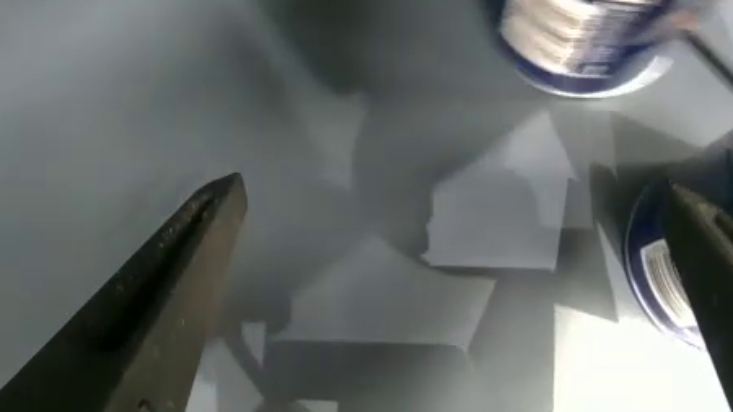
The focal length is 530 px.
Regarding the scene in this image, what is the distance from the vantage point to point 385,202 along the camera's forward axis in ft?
0.559

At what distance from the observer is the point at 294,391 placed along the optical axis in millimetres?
159

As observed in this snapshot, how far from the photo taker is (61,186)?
0.182 metres

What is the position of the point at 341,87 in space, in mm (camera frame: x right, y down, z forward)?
(-8, -39, 181)

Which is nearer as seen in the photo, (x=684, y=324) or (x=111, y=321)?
(x=111, y=321)

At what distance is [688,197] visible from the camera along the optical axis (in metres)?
0.113

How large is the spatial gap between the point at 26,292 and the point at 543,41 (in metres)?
0.178

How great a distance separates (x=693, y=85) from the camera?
18.0 centimetres

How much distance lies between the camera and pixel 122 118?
186 millimetres

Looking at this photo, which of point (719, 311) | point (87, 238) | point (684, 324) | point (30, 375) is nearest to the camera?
point (30, 375)

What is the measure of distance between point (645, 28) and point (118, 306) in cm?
14.6

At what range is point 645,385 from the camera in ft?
0.496

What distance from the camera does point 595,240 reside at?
0.544 feet

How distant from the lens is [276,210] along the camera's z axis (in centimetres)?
17.3

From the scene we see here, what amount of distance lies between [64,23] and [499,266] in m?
0.170

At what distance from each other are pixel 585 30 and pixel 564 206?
0.054 m

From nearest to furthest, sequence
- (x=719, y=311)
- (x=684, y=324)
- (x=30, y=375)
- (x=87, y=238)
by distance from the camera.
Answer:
1. (x=30, y=375)
2. (x=719, y=311)
3. (x=684, y=324)
4. (x=87, y=238)

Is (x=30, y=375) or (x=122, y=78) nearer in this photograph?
(x=30, y=375)

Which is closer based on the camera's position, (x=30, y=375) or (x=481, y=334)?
(x=30, y=375)

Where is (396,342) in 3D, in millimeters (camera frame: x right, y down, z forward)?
(9, 41, 159)

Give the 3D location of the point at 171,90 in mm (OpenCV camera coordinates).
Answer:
(-65, -39, 186)

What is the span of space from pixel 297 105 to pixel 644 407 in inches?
5.68

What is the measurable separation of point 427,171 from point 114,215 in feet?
0.334
